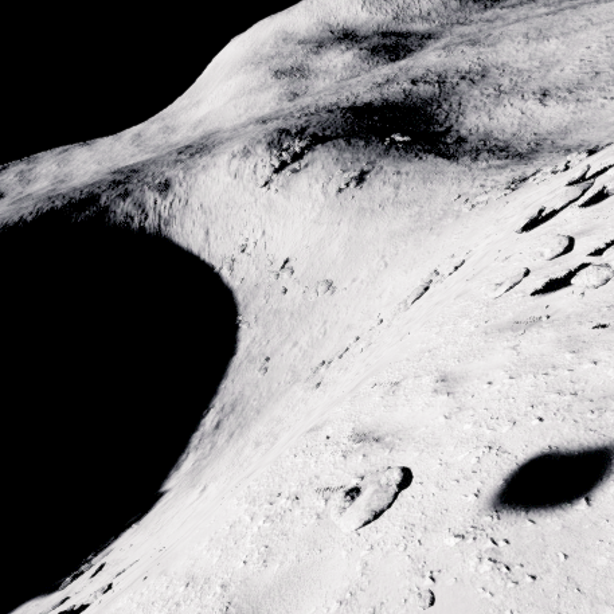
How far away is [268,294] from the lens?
50788 mm

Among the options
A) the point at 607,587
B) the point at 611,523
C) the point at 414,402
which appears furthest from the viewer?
the point at 414,402

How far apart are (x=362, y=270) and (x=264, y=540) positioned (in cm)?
3769

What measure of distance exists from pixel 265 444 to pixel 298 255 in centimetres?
3372

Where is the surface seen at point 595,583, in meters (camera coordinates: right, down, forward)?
(1.20, 1.15, 1.63)

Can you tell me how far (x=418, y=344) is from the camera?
6.76 m

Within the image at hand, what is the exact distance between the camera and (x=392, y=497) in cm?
210

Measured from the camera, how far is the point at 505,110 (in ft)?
203

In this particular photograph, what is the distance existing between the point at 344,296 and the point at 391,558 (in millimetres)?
36461

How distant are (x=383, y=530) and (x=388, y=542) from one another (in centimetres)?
15

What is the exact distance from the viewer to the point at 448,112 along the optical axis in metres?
68.6

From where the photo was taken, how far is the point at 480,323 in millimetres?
5864

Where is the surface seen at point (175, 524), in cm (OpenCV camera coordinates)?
(-552, 919, 1752)

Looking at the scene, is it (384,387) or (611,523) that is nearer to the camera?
(611,523)

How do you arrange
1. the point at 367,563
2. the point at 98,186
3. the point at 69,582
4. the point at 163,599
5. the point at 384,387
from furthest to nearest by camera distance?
the point at 98,186
the point at 69,582
the point at 384,387
the point at 163,599
the point at 367,563

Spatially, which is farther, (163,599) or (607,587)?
(163,599)

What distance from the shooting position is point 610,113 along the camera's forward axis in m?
48.4

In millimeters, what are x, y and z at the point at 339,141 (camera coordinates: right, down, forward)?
(4712, -23121, 63320)

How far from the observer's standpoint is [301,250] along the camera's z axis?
5252 cm

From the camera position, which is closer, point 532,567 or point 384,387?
point 532,567

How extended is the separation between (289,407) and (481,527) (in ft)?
77.7

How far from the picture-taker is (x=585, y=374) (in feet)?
10.3

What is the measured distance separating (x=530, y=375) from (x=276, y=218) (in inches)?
2250
